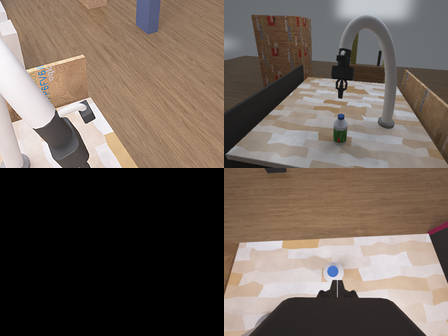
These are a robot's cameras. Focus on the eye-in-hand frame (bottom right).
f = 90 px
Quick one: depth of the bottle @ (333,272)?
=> 0.23 m
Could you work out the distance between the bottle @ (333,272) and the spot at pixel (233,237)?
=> 1.74 m
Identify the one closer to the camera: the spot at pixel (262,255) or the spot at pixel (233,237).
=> the spot at pixel (262,255)
